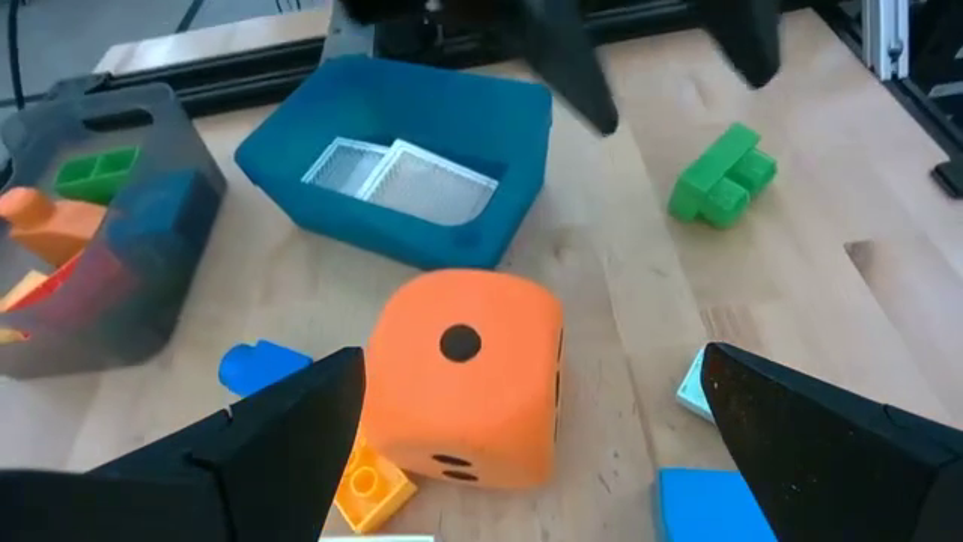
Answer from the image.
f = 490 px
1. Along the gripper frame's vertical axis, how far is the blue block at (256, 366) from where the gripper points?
Down by 8.2 cm
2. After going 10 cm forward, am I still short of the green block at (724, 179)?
Yes
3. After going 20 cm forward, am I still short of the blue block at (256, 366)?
No
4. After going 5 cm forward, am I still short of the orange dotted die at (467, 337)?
Yes
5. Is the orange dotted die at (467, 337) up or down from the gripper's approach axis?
Down
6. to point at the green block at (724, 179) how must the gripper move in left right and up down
Right by 13.4 cm, up by 1.0 cm
